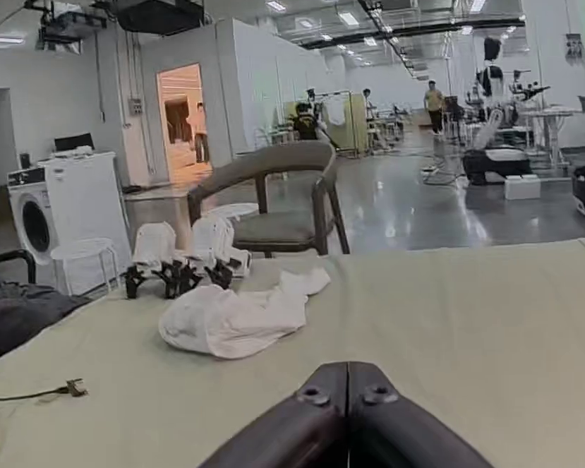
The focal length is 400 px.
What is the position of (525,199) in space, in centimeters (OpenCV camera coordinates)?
(201.0, -26.9, 306.2)

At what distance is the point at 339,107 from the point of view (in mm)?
7223

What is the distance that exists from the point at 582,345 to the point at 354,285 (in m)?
0.51

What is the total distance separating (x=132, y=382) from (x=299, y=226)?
101.5 centimetres

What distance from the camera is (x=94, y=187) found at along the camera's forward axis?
2.44 meters

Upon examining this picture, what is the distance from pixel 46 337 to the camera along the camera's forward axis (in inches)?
31.90

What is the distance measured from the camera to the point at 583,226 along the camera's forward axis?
2.19 m

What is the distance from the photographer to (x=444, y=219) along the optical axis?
9.907 feet

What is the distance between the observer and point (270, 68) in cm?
740.1

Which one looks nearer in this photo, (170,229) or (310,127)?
(170,229)

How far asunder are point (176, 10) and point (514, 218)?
21.248 ft

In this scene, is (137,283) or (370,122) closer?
(137,283)

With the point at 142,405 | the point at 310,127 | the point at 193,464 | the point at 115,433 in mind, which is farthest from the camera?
the point at 310,127

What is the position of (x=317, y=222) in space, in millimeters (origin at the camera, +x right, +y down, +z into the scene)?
(87, -42, 1425)

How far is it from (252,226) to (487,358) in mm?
1258

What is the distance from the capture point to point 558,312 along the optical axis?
589mm

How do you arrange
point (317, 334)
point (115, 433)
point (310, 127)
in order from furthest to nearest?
point (310, 127) > point (317, 334) > point (115, 433)

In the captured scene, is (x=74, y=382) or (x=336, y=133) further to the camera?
(x=336, y=133)

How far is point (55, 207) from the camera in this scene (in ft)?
7.10

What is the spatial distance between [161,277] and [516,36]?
25.589ft

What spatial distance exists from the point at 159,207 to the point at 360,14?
5.48 m

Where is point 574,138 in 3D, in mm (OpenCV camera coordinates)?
(3975, -1299, 4601)

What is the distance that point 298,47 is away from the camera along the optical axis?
7.37 m
